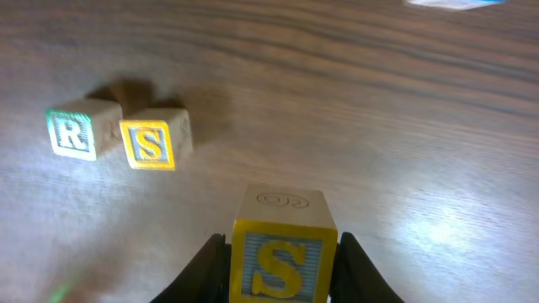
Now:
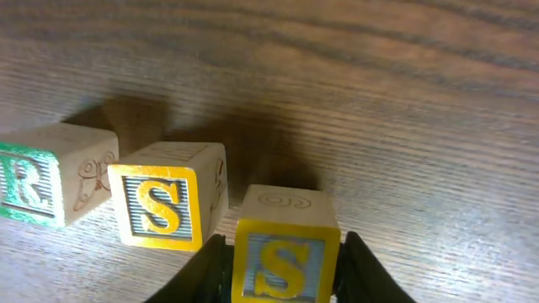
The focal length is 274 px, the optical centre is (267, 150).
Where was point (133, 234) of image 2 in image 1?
[135, 160]
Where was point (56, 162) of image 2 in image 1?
[90, 122]
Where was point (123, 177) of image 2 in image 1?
[128, 127]
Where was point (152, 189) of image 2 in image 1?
[144, 134]
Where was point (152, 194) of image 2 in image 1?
[145, 136]
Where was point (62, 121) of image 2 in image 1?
[85, 96]
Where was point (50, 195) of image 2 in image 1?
[87, 140]
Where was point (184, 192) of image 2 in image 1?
[162, 135]
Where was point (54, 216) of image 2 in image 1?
[89, 152]
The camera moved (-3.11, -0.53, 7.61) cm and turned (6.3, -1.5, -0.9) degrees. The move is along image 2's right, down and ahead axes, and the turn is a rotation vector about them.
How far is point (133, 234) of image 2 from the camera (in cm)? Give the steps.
Match in image 1: (135, 160)
Lens distortion: small
Corrected for the turn = (135, 160) rotated by (-6.3, 1.5, 0.9) degrees = (142, 188)
Disparity in y = 188 - 234 = -46 px
Pixels from centre = 188 - 150 = 38 px
Depth = (focal length · move down - pixels from centre · move ahead) / disparity = (274 · (-0.53) - 38 · 7.61) / (-46) = (-145.22 - 289.18) / (-46) = -434.4 / (-46) = 9.4 cm
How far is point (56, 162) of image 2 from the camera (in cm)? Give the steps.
Match in image 1: (90, 122)
Lens distortion: small
Corrected for the turn = (90, 122) rotated by (-6.3, 1.5, 0.9) degrees = (101, 150)
Disparity in x = 101 - 56 = 45 px
Pixels from centre = 101 - 267 = -166 px
Depth = (focal length · move right - pixels from centre · move ahead) / disparity = (274 · (-3.11) - (-166) · 7.61) / 45 = (-852.14 - (-1263.26)) / 45 = 411.12 / 45 = 9.1 cm
